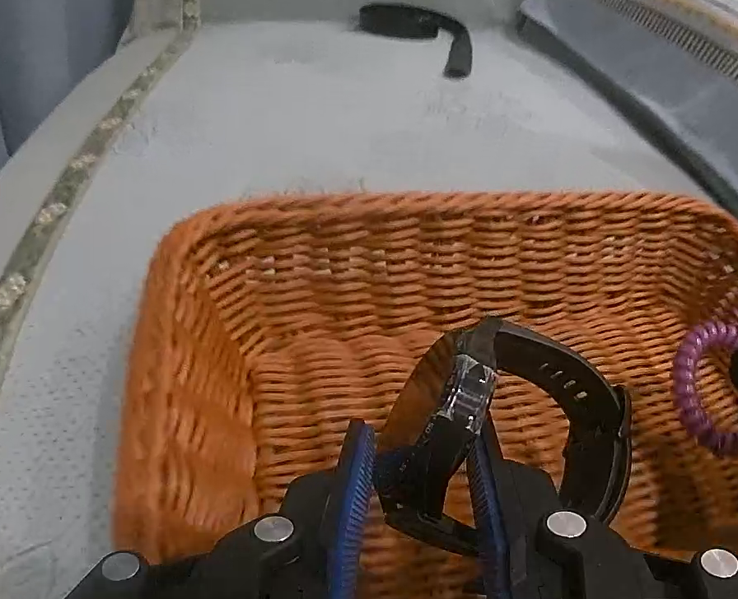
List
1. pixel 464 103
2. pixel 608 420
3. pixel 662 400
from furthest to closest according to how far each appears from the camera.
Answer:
1. pixel 464 103
2. pixel 662 400
3. pixel 608 420

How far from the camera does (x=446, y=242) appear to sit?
0.221 metres

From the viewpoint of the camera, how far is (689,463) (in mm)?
177

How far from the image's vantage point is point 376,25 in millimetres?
752

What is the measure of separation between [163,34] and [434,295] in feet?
2.627

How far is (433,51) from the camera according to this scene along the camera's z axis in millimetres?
660

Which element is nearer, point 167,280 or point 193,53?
point 167,280

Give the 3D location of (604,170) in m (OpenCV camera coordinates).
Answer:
(0.209, -0.118, 0.409)

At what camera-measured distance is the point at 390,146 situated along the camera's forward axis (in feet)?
1.306

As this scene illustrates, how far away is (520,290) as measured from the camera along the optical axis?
23.4cm

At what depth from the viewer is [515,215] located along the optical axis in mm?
219

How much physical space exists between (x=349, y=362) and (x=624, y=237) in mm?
152

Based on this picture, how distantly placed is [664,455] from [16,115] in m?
0.724

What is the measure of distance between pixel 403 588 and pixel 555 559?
9.2 cm

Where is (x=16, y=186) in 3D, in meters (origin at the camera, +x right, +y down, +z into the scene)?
(-0.312, -0.098, 0.357)

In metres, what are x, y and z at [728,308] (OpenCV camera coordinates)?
(0.190, 0.004, 0.220)

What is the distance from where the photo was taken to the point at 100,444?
189mm

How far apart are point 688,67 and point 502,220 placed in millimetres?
481

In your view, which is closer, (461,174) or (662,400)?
(662,400)

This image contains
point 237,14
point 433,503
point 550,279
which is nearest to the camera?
point 433,503

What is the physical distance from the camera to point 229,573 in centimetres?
6.9

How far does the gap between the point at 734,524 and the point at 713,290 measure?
134 mm
